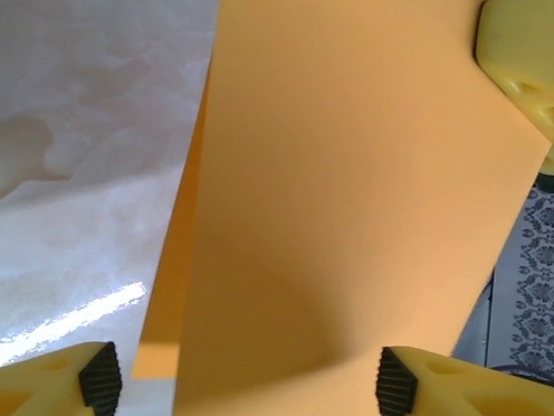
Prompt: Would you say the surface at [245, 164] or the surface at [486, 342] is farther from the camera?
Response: The surface at [486, 342].

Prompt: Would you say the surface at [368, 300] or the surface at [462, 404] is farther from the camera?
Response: The surface at [368, 300].

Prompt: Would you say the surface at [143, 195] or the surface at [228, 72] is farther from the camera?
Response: The surface at [143, 195].

